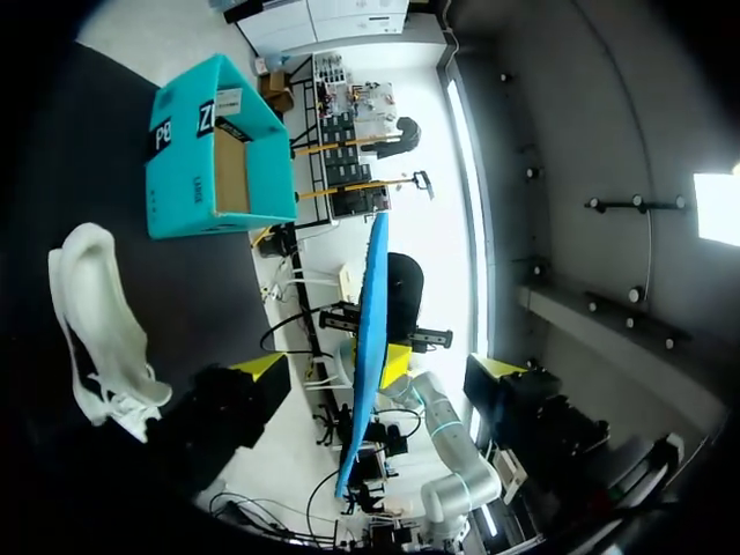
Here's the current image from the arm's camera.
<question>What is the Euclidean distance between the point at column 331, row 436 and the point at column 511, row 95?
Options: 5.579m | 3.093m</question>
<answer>5.579m</answer>
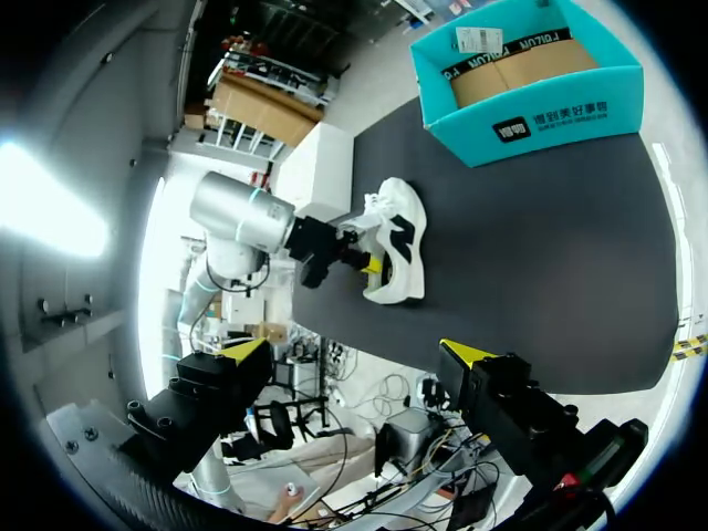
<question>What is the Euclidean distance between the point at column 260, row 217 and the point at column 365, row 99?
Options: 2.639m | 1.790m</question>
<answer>2.639m</answer>
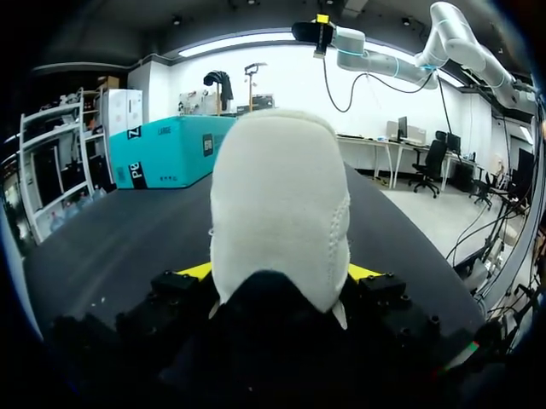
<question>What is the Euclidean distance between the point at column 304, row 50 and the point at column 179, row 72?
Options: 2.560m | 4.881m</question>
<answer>2.560m</answer>
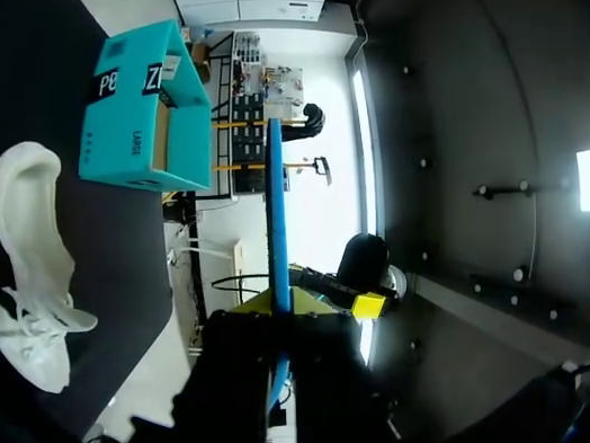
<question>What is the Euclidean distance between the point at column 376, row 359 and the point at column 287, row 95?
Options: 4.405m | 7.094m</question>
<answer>4.405m</answer>
